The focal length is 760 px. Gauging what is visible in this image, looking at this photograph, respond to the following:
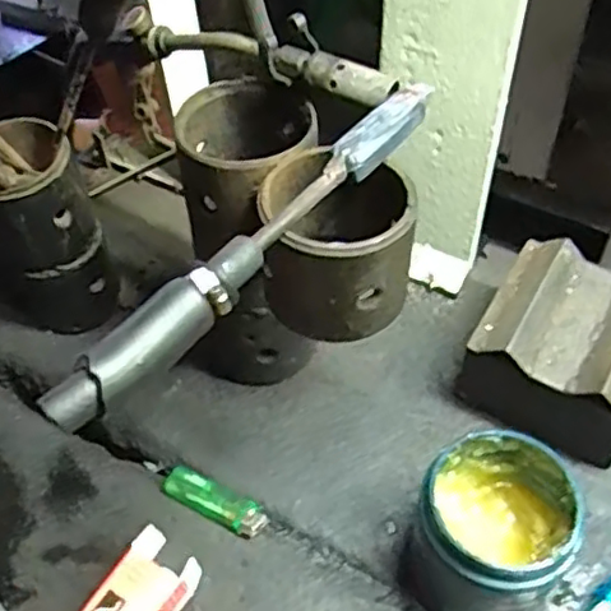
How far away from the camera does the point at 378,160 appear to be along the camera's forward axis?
0.42 metres

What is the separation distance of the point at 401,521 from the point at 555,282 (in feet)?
0.67

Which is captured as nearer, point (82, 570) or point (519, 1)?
point (82, 570)

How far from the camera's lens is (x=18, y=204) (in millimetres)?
523

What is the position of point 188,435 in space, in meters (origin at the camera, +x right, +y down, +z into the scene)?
(-0.090, 0.100, 0.590)

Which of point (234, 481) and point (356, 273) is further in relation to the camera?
point (234, 481)

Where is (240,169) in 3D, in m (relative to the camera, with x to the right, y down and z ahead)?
(-0.038, -0.080, 0.439)

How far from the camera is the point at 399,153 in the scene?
79.4 cm

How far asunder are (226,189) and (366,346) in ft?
0.76

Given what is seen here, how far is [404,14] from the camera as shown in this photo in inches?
26.72

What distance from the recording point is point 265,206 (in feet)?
1.36

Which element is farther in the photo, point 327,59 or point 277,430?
point 277,430

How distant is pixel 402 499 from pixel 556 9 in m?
0.64

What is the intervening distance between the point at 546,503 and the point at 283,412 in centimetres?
20.5

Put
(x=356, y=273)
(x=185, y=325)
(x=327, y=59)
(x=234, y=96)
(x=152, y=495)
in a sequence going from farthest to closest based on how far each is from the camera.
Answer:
1. (x=152, y=495)
2. (x=234, y=96)
3. (x=327, y=59)
4. (x=356, y=273)
5. (x=185, y=325)

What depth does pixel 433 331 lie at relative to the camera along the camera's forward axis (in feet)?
2.09

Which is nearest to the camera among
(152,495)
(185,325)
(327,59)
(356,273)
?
(185,325)

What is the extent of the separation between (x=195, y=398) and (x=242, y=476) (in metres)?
0.08

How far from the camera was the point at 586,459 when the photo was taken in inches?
22.28

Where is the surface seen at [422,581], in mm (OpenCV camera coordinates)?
(76, 179, 507)

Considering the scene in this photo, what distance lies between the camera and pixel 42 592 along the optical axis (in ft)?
1.73

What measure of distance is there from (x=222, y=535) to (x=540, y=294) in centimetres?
28.1

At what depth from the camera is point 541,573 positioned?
0.42 meters
